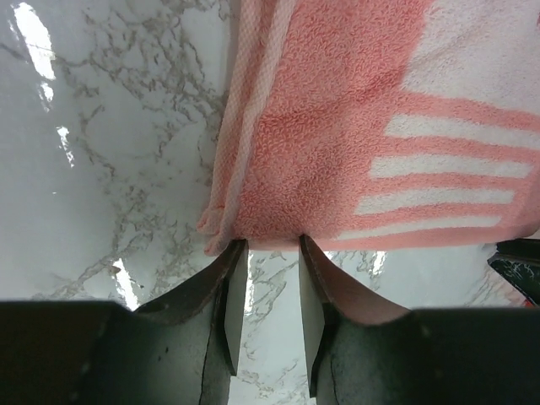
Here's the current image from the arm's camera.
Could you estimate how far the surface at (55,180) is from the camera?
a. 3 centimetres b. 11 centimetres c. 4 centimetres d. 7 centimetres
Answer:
b
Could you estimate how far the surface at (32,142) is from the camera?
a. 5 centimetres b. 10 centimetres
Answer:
b
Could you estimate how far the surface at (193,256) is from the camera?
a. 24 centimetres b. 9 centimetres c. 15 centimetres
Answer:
c
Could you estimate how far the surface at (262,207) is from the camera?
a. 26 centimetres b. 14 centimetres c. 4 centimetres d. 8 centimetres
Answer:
b
